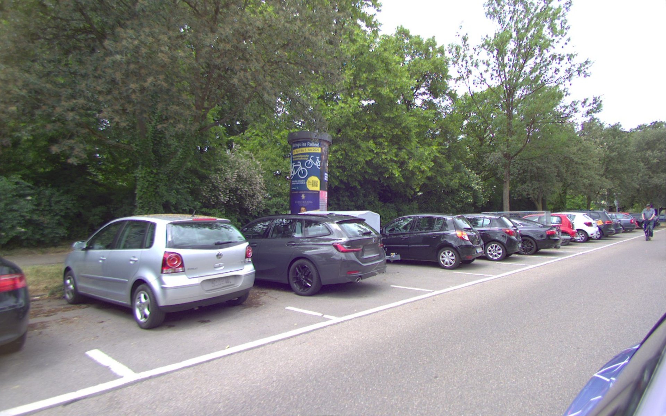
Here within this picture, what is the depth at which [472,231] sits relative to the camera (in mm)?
9285

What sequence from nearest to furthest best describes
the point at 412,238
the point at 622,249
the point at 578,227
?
the point at 412,238
the point at 622,249
the point at 578,227

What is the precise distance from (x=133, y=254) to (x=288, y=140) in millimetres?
8308

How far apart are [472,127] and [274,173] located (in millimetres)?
21151

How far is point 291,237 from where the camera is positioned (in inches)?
256

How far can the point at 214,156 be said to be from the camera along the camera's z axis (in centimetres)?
1567

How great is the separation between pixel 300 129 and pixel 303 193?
211 cm

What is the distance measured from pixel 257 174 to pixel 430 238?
8786mm

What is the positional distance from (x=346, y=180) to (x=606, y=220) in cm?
1438

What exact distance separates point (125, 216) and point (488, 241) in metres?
10.2

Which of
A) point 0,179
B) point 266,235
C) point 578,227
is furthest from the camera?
point 578,227

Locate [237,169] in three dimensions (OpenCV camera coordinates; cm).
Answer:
(-398, -145, 1512)

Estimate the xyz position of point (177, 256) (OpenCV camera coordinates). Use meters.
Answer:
(-1.93, 0.65, 4.39)

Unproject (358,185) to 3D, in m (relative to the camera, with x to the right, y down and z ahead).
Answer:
(1.72, -1.01, 19.63)

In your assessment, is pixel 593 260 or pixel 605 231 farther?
pixel 605 231

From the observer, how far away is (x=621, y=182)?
30.8 metres

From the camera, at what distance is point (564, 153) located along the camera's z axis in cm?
2543

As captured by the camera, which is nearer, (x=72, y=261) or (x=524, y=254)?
(x=72, y=261)

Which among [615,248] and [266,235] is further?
[615,248]

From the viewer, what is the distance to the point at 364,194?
68.3 ft

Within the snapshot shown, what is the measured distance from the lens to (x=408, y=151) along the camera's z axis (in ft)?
66.2

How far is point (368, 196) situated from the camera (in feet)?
65.8

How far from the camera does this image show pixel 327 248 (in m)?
5.99
